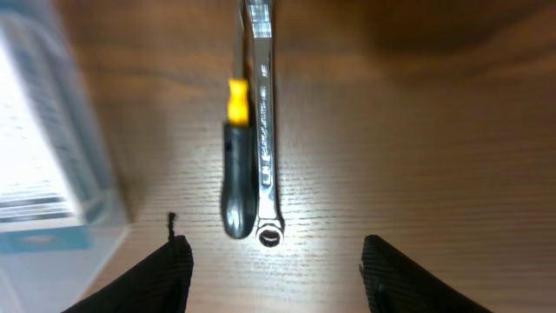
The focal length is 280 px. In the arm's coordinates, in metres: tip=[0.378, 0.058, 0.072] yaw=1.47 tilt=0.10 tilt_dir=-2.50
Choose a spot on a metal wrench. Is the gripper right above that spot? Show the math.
Metal wrench: at (263, 130)
Going straight down, the gripper lands at: (285, 165)
Error right in the image ≈ -0.012 m
Error up in the image ≈ 0.023 m
Image right, in the arm's axes = (cos(yaw), sin(yaw)) = (cos(1.47), sin(1.47)) = (0.101, 0.995)
Image up, in the arm's axes = (-sin(yaw), cos(yaw)) = (-0.995, 0.101)
Move = error right × image right + error up × image up = -0.012 × (0.101, 0.995) + 0.023 × (-0.995, 0.101) = (-0.024, -0.010) m
Target = tip + move = (0.378, 0.058) + (-0.024, -0.010) = (0.354, 0.048) m
Length of the move = √((-0.024)² + (-0.010)²) = 0.026 m
Lined up (within 0.02 m)? 0.026 ≥ 0.02, so no
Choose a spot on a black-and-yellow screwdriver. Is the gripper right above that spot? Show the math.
Black-and-yellow screwdriver: at (234, 165)
Going straight down, the gripper lands at: (285, 165)
Error right in the image ≈ -0.028 m
Error up in the image ≈ 0.004 m
Image right, in the arm's axes = (cos(yaw), sin(yaw)) = (cos(1.47), sin(1.47)) = (0.101, 0.995)
Image up, in the arm's axes = (-sin(yaw), cos(yaw)) = (-0.995, 0.101)
Move = error right × image right + error up × image up = -0.028 × (0.101, 0.995) + 0.004 × (-0.995, 0.101) = (-0.007, -0.027) m
Target = tip + move = (0.378, 0.058) + (-0.007, -0.027) = (0.371, 0.031) m
Length of the move = √((-0.007)² + (-0.027)²) = 0.028 m
Lined up (within 0.02 m)? 0.028 ≥ 0.02, so no
